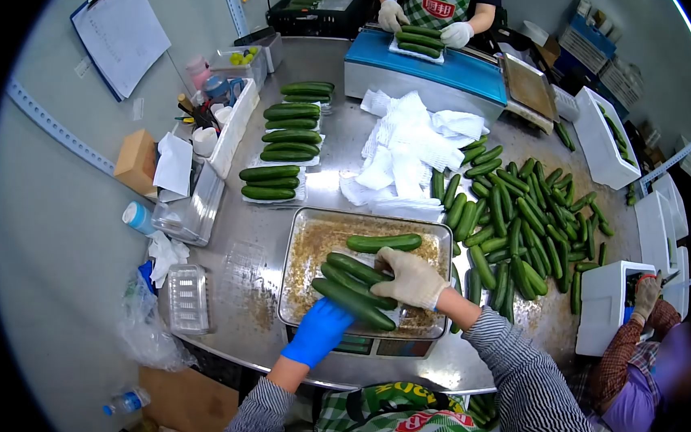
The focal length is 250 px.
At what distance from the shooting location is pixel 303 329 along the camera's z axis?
37.9 cm

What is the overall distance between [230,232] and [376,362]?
50.0cm

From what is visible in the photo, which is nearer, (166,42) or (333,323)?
(333,323)

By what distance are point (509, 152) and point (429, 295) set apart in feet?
2.18

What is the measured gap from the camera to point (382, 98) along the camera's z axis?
2.223ft

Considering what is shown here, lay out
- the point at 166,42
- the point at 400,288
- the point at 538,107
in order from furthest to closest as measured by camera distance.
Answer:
1. the point at 538,107
2. the point at 166,42
3. the point at 400,288

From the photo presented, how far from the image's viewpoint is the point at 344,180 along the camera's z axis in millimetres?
641

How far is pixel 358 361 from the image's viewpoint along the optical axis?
1.638 ft

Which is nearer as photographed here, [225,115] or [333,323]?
[333,323]

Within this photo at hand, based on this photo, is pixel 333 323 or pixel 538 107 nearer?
pixel 333 323

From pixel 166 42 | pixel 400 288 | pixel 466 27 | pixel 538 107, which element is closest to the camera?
pixel 400 288

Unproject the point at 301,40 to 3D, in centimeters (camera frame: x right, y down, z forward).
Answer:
(-24.1, -89.7, 102.8)

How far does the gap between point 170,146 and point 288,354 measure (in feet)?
1.65

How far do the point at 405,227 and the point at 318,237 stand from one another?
0.588ft

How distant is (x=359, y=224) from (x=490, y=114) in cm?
53.3

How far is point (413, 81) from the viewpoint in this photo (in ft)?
2.10

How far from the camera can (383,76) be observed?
0.66 m

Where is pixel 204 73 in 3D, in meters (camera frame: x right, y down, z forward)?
(-0.432, -0.420, 0.563)

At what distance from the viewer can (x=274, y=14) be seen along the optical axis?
0.91m

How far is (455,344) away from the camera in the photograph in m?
0.53

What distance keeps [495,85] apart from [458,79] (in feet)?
0.45

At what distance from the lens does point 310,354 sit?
356 mm

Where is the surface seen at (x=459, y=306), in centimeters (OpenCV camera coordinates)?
(16.9, 13.7, 32.6)
